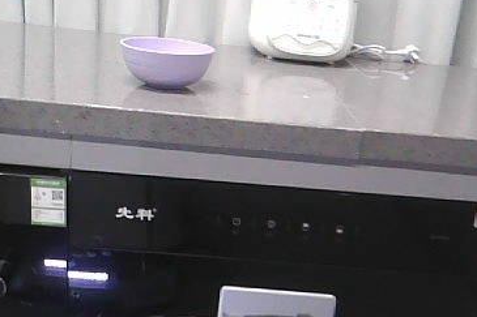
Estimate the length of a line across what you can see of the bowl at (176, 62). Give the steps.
Physical size ≈ 11.7 cm
Edges: (126, 62), (209, 62)
Size in pixels = 209 - 126 = 83 px
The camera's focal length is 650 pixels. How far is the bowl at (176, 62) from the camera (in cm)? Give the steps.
Distance = focal length * physical size / size in pixels = 650 * 11.7 / 83 = 91.6 cm
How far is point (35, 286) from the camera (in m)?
0.896
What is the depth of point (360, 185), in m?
0.865
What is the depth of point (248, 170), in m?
0.852
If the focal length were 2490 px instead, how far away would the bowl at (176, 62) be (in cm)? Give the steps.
Distance = focal length * physical size / size in pixels = 2490 * 11.7 / 83 = 351.0 cm
